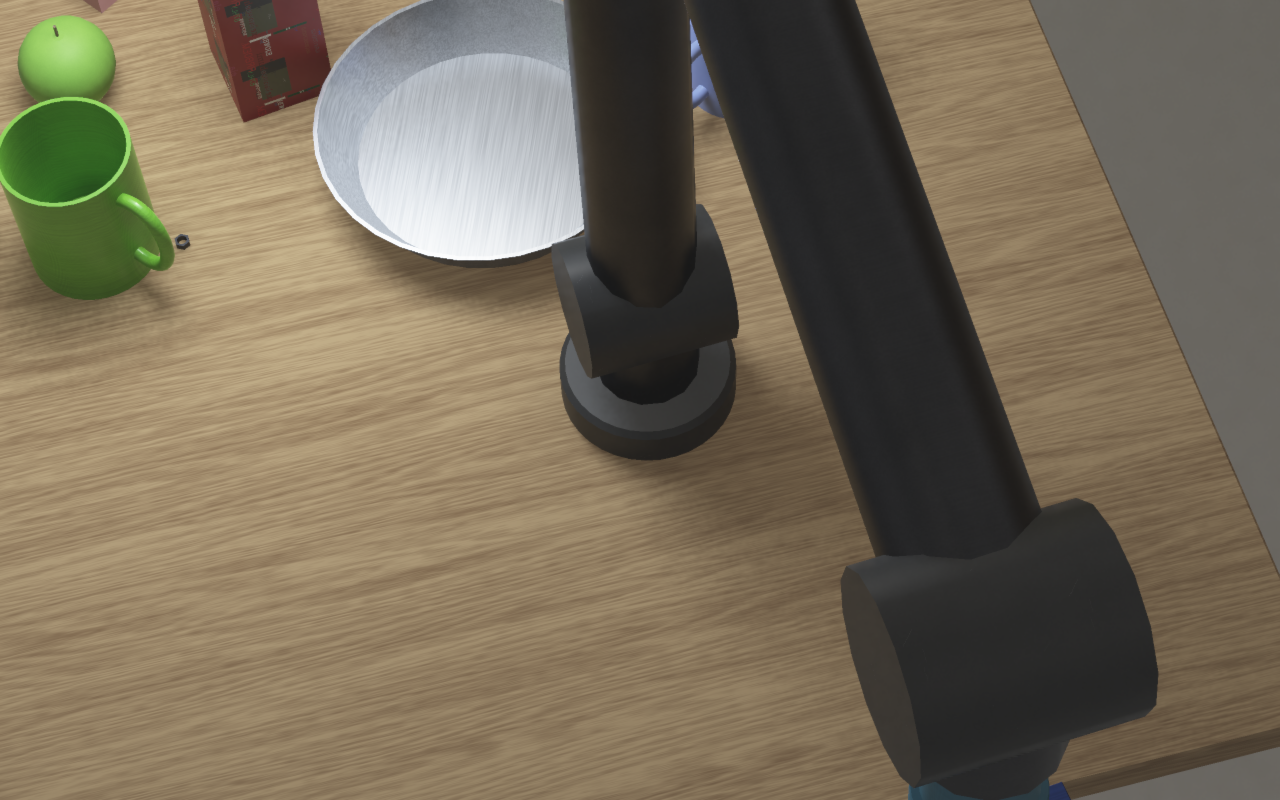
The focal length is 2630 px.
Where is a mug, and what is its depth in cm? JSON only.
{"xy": [94, 226], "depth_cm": 176.9}
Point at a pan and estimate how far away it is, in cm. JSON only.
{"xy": [456, 131], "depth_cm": 190.0}
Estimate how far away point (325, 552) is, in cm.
172.8
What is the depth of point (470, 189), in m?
1.873
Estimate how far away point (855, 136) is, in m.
1.066
